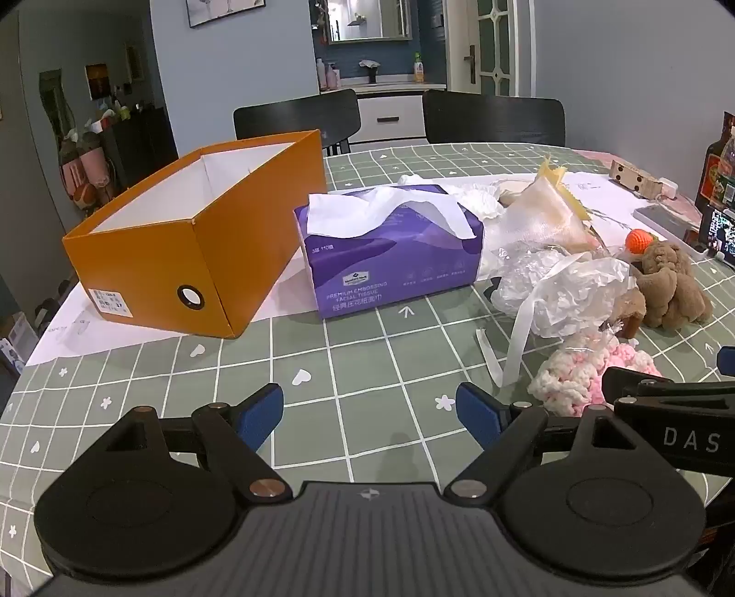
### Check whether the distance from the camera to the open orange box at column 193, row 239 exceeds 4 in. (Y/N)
Y

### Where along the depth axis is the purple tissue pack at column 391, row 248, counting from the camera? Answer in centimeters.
26.5

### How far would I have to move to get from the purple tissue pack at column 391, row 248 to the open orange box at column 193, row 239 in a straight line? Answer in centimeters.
15.0

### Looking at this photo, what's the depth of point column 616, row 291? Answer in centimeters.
21.0

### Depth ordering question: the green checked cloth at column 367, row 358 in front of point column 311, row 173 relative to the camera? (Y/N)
Y

